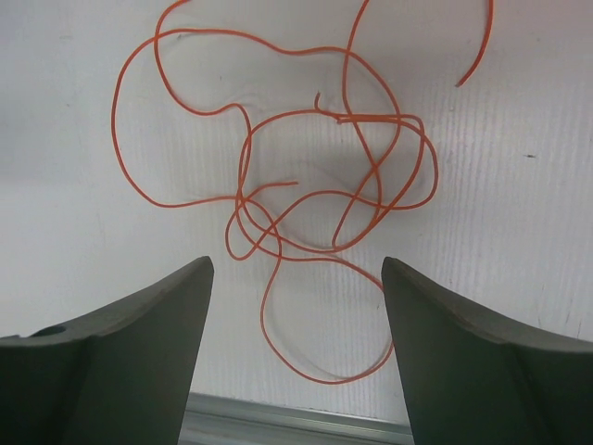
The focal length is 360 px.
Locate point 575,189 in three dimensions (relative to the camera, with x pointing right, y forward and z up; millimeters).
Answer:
(146, 188, 20)

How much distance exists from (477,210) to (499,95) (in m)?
0.062

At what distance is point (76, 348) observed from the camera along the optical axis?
2.37 inches

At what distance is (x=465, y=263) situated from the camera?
0.693ft

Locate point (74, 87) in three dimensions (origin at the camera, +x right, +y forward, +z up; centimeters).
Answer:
(-15.3, 24.5, 9.6)

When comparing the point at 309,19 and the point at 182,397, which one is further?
the point at 309,19

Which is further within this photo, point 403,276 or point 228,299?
point 228,299

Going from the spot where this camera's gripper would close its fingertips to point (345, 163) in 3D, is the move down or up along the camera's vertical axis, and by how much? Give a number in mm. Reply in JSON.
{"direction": "up", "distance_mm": 55}

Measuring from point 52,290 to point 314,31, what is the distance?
28.4 cm

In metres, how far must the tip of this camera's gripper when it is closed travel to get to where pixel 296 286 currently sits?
0.094

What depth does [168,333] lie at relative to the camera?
100 mm

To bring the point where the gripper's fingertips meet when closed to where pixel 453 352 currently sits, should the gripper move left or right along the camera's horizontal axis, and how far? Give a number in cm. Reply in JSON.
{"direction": "right", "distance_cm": 3.7}

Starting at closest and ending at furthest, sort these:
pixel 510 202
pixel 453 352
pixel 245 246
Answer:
pixel 453 352
pixel 510 202
pixel 245 246

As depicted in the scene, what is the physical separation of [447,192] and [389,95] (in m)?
0.063

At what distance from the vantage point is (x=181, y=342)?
111 mm

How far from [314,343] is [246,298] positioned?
2.22 inches

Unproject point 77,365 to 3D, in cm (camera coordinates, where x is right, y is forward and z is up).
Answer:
(-3.7, 6.0, -2.3)

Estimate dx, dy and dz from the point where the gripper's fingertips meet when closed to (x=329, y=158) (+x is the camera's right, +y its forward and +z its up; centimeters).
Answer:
(2.0, 6.6, 5.8)

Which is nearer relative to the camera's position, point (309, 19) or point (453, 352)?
point (453, 352)

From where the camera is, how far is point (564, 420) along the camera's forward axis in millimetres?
53

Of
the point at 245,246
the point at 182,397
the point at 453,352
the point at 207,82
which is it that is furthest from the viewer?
the point at 245,246

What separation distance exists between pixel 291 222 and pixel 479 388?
6.64 inches

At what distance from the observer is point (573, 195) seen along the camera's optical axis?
0.620 feet

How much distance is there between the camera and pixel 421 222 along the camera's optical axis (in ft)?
0.694

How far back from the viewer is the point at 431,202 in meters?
0.207

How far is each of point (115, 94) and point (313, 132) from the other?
0.450ft

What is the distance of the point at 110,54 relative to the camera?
0.233m
